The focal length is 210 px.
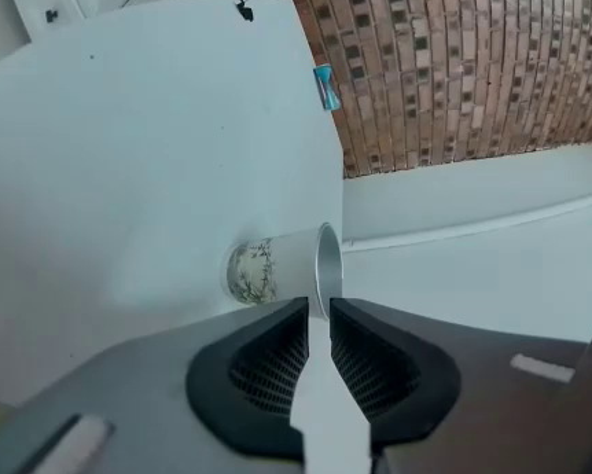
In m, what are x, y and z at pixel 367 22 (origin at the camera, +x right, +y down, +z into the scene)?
(0.207, -0.666, 0.415)

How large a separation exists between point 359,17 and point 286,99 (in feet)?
1.62

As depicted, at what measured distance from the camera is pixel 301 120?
376 mm

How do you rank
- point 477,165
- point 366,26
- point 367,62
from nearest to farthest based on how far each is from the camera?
point 366,26 → point 367,62 → point 477,165

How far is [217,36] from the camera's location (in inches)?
5.97

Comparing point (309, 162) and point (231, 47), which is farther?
point (309, 162)

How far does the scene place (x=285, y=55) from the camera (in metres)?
0.31

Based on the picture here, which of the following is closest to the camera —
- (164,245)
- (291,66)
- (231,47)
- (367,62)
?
(164,245)

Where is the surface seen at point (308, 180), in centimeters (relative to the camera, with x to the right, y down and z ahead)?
(2.3, -10.8, 38.6)

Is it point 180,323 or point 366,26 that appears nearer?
point 180,323

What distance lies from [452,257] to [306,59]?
784mm

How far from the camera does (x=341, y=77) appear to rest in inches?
23.47

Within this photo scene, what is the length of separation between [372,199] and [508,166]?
0.69 metres

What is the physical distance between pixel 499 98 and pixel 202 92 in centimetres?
103.0

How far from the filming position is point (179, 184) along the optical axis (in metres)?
0.14

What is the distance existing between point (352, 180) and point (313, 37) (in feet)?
2.19

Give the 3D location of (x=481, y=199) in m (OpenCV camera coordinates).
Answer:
(0.747, -0.124, 0.640)

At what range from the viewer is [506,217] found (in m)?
0.55

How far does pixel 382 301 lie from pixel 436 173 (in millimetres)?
641

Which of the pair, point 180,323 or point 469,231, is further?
point 469,231

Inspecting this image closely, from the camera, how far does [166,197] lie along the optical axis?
0.13 metres

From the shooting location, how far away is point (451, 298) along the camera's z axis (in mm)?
552

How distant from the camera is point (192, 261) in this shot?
0.15 meters
